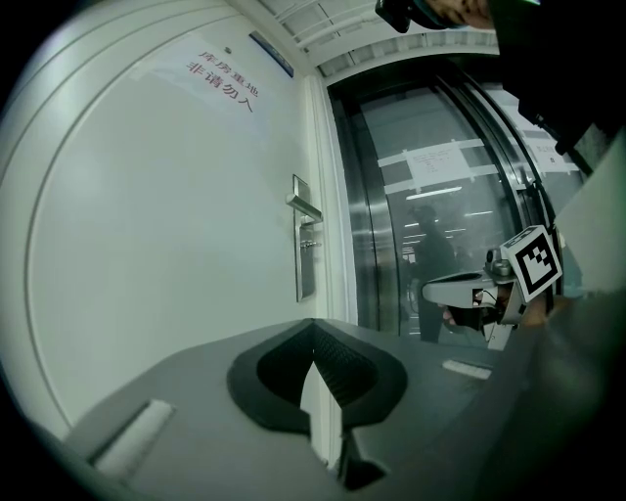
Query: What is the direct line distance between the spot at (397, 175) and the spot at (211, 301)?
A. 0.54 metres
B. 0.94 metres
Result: B
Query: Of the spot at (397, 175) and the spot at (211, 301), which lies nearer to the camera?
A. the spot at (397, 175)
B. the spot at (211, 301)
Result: B
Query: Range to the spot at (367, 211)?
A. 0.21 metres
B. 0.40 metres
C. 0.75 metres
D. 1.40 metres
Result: C
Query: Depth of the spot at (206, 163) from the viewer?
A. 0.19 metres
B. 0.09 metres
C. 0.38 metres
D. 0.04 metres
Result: A
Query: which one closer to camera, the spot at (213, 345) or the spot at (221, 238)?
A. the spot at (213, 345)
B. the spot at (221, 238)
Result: A
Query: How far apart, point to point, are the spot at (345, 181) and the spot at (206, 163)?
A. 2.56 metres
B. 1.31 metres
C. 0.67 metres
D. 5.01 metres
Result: C
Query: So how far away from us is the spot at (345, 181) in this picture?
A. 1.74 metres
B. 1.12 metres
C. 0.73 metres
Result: C
